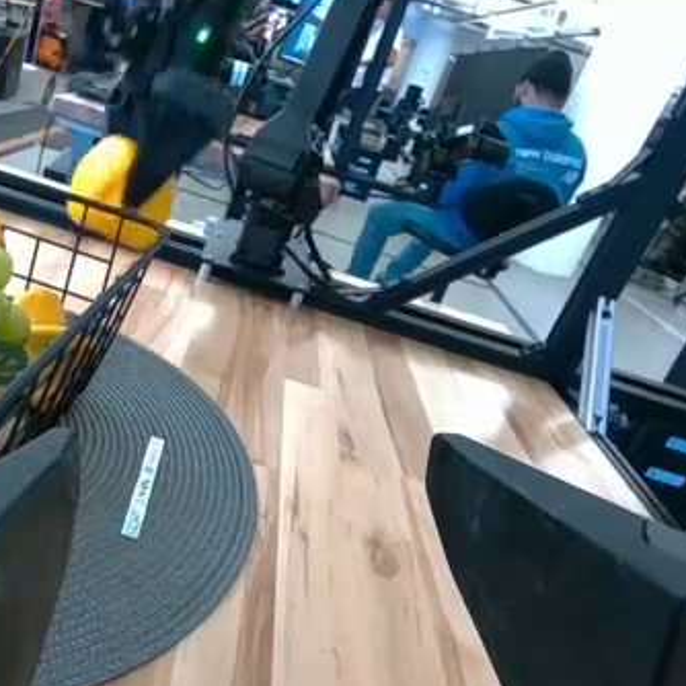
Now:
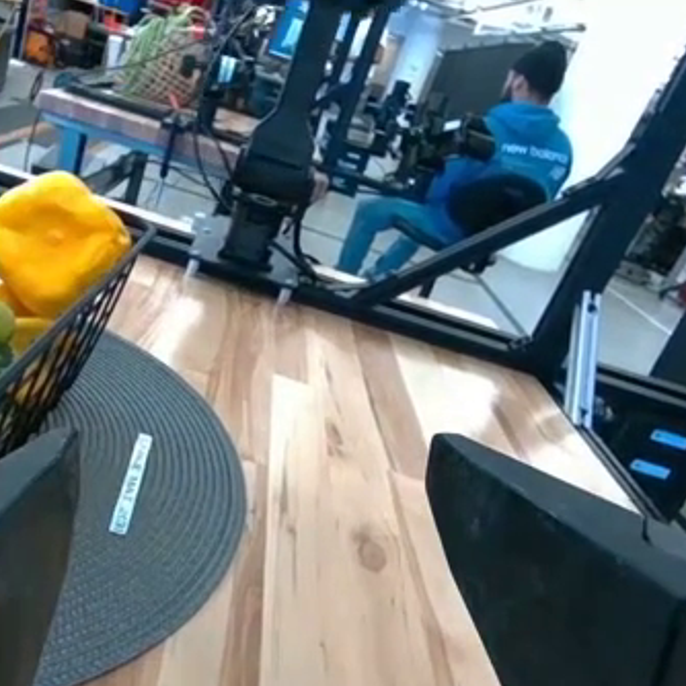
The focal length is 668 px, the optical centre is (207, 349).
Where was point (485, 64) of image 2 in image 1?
[498, 68]
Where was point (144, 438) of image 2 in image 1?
[156, 442]
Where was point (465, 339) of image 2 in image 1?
[478, 345]
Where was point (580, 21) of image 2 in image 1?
[594, 25]
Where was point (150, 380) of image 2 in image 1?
[163, 384]
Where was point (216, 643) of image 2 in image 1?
[228, 648]
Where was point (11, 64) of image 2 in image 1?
[24, 68]
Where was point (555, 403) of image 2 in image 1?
[569, 410]
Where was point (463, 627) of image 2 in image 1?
[470, 632]
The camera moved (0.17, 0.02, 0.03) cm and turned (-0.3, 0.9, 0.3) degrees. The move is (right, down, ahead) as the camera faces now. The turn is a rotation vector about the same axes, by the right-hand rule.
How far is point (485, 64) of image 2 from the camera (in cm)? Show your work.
Match in image 1: (498, 68)
Lens distortion: small
With the camera's turn undone = (498, 68) rotated by (0.3, -0.9, -0.3) degrees = (485, 64)
Disparity in x = 485 - 485 = 0 px, too small to triangulate
Depth ≈ 288.1 cm
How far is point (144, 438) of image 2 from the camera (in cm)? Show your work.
Match in image 1: (156, 442)
Lens distortion: small
With the camera's turn undone = (156, 442) rotated by (0.3, -0.9, -0.3) degrees = (146, 439)
Disparity in x = 146 - 144 = 2 px, too small to triangulate
Depth ≈ 43.6 cm
